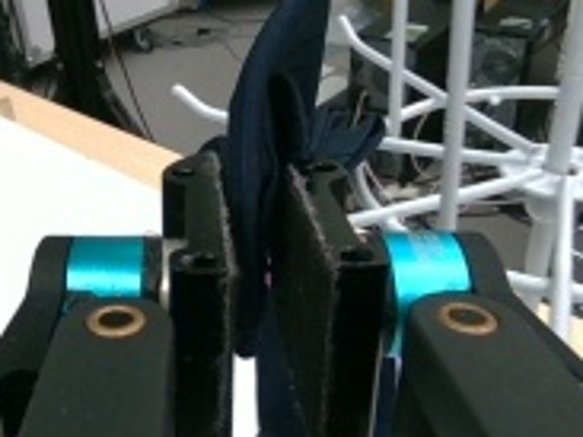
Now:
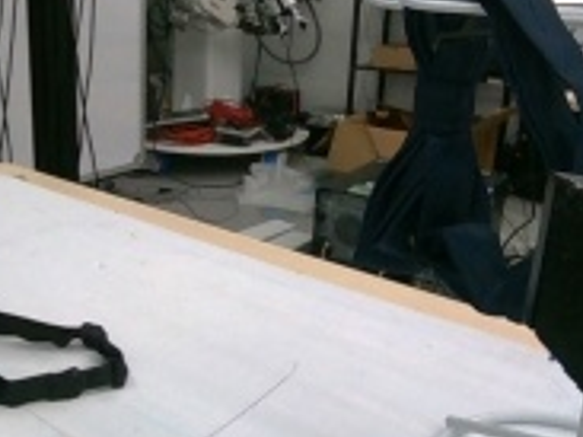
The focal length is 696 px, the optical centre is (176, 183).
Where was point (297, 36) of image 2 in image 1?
out of view
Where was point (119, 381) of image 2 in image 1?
hidden
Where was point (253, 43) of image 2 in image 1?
out of view
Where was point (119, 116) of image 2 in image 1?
out of view
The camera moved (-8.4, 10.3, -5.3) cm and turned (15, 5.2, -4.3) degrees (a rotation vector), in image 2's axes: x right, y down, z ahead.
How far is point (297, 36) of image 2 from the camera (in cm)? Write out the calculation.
Same point in image 1: out of view, so can't triangulate
Depth ~ 362.8 cm
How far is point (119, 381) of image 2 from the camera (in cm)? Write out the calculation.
Same point in image 1: hidden, so can't triangulate
Depth ~ 36.9 cm
